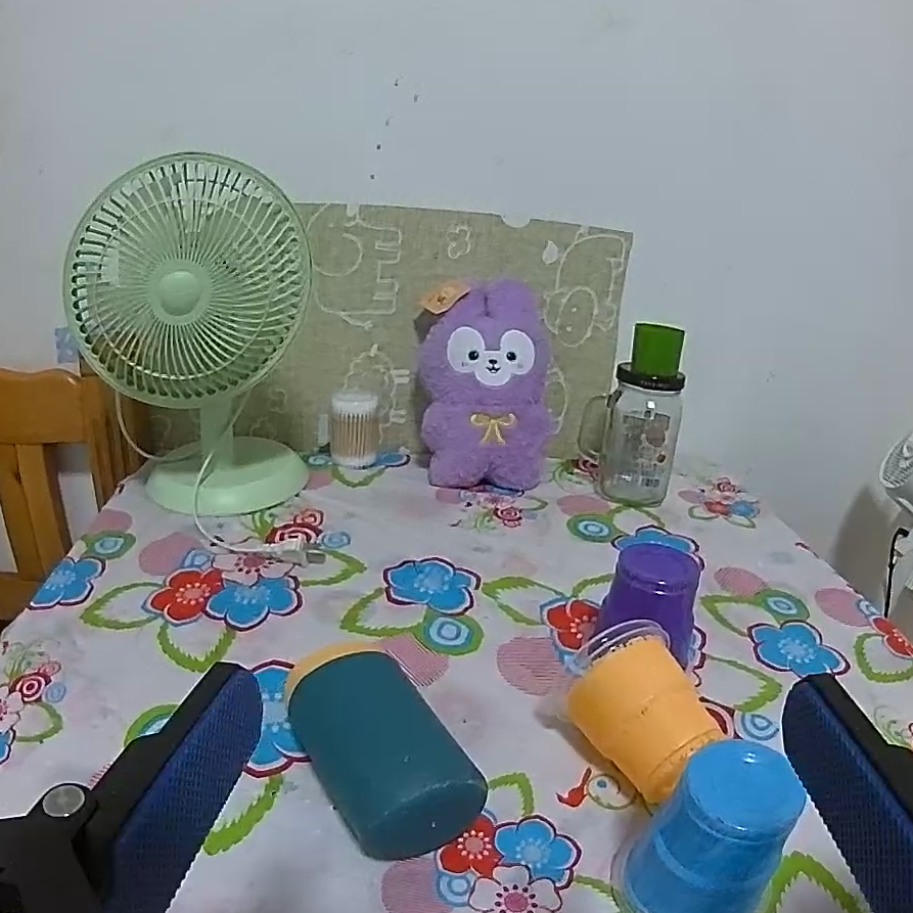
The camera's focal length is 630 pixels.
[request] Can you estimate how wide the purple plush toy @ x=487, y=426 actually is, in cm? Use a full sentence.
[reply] Measured across, the purple plush toy @ x=487, y=426 comes to 12.4 cm.
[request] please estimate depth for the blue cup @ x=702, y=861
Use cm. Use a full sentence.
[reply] The camera sees the blue cup @ x=702, y=861 at a depth of 20.8 cm.
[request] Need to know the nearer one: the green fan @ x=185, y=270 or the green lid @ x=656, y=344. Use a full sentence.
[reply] Between the green fan @ x=185, y=270 and the green lid @ x=656, y=344, the lens is nearest to the green fan.
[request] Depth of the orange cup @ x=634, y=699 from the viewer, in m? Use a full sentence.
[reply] The camera sees the orange cup @ x=634, y=699 at a depth of 0.300 m.
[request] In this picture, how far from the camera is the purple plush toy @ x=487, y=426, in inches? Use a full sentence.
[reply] The purple plush toy @ x=487, y=426 appears at a camera distance of 25.0 in.
